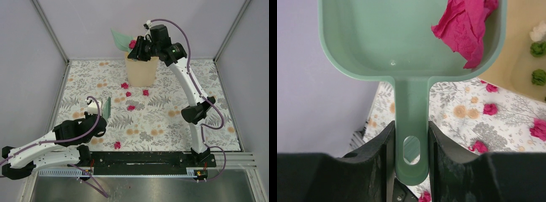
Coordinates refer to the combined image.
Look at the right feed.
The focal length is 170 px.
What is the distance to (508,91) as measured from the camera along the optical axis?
1.343ft

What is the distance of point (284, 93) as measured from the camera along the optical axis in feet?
1.794

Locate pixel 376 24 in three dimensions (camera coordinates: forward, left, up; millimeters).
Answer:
(143, 32, 69)

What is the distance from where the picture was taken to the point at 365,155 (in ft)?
0.240

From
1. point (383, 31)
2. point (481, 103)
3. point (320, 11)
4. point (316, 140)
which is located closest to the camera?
point (320, 11)

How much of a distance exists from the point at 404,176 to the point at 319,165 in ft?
0.323

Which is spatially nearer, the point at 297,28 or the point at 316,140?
the point at 297,28

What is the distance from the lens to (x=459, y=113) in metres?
0.493

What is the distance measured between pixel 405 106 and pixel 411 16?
7.9 centimetres

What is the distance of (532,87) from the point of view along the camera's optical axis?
1.252ft

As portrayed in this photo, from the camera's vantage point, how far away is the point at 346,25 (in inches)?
5.58

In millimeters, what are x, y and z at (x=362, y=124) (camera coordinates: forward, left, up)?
(846, 260, -111)

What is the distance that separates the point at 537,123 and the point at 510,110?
0.211 ft

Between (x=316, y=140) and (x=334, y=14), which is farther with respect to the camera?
(x=316, y=140)

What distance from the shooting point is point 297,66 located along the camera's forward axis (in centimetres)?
53.9

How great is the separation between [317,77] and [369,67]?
1.803 ft

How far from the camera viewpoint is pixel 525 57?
0.395m
